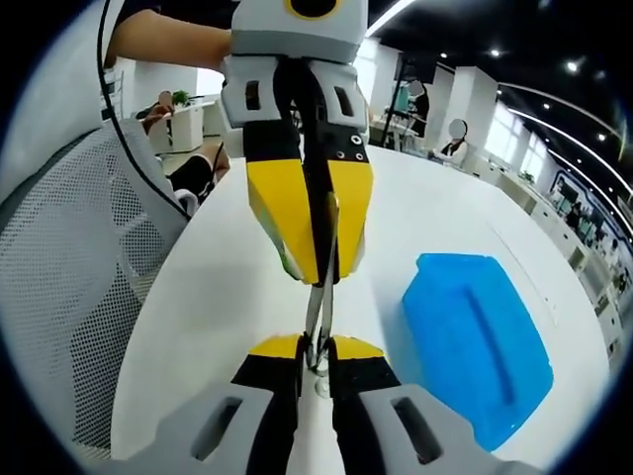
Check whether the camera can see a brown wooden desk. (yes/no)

No.

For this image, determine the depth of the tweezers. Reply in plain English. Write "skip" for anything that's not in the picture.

Close to 86 millimetres.

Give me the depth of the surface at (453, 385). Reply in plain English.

Close to 91 millimetres.

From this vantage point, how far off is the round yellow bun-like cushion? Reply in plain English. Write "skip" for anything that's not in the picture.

skip

